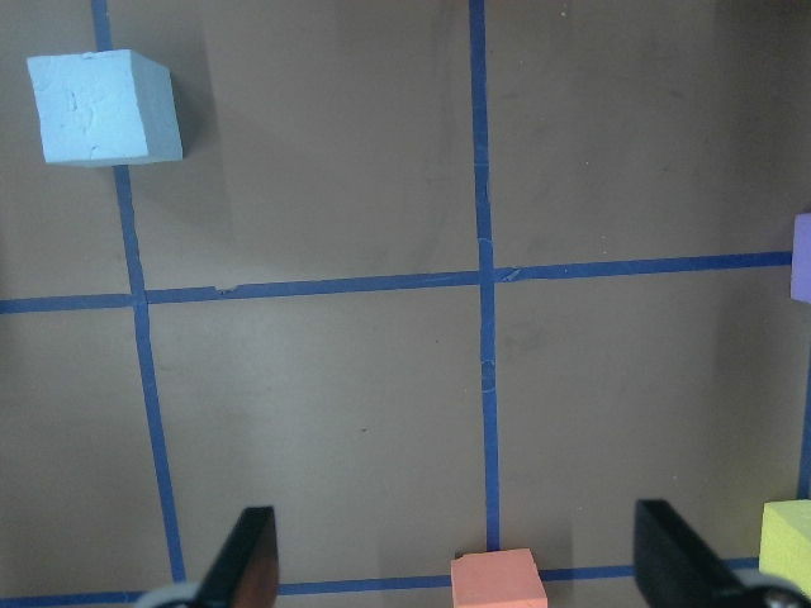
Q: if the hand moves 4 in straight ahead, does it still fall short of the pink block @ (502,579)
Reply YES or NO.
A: YES
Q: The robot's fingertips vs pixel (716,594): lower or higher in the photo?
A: higher
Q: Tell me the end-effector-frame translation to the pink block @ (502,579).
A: right 2.1 in; down 6.6 in; forward 9.6 in
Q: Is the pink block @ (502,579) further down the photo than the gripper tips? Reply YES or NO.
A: YES
